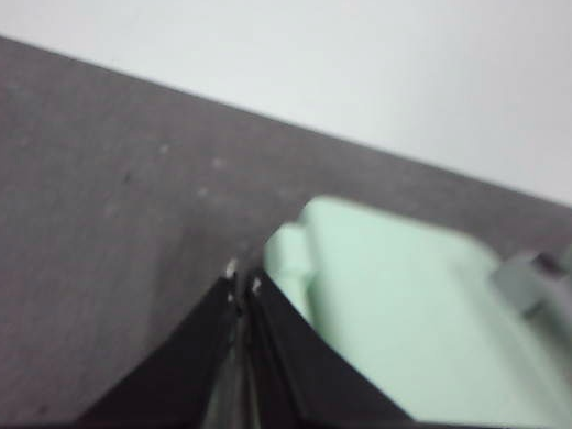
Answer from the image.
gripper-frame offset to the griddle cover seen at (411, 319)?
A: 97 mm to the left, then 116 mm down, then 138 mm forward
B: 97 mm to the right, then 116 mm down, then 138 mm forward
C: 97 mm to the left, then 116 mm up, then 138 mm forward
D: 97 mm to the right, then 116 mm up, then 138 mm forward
B

